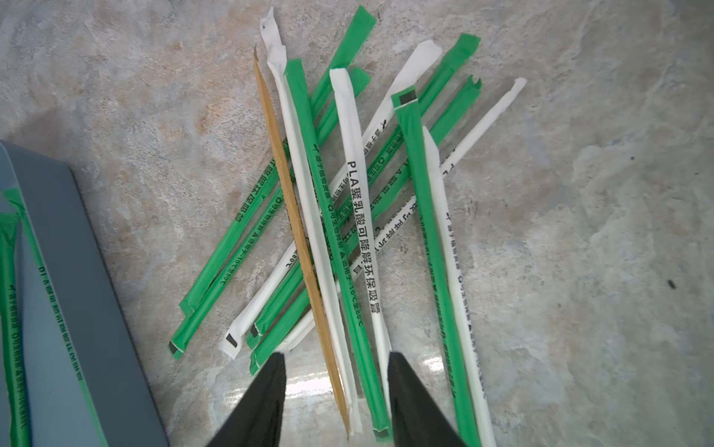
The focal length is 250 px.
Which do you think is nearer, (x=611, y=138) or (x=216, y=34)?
(x=611, y=138)

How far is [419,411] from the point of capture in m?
0.067

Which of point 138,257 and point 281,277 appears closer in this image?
point 281,277

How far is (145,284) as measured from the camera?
0.657 feet

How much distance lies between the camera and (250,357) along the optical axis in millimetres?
179

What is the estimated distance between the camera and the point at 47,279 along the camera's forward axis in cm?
16.6

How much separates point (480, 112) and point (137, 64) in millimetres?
268

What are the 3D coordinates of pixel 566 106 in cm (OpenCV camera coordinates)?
(14.3, -6.9, 15.9)

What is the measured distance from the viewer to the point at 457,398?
158 mm

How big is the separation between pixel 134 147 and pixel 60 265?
0.307 ft

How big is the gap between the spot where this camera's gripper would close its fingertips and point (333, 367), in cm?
7.7

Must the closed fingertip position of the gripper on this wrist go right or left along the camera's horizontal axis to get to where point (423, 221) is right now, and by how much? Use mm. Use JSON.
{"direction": "right", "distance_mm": 49}

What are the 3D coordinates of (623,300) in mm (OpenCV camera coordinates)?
(173, 44, 153)

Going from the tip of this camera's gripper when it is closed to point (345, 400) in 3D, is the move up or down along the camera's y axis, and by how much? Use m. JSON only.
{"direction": "down", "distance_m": 0.057}

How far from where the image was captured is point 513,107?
163 mm

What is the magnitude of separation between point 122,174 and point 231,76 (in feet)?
0.382

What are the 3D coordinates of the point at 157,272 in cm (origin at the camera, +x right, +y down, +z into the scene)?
(-14.7, 3.6, 19.9)

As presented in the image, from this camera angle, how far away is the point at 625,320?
0.153 meters

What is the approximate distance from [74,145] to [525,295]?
36.4 centimetres

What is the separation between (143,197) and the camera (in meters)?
0.201

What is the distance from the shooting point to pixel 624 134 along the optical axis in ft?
0.505

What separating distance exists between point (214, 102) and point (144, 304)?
0.521 feet

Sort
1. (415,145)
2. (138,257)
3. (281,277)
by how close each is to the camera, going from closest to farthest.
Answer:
(415,145), (281,277), (138,257)

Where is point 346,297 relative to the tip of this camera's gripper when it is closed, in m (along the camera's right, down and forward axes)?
(0.001, -0.006, 0.067)

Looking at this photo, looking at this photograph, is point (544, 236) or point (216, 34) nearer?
point (544, 236)

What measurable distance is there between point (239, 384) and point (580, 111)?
0.958 ft

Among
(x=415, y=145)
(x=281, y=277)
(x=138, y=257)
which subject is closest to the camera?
(x=415, y=145)
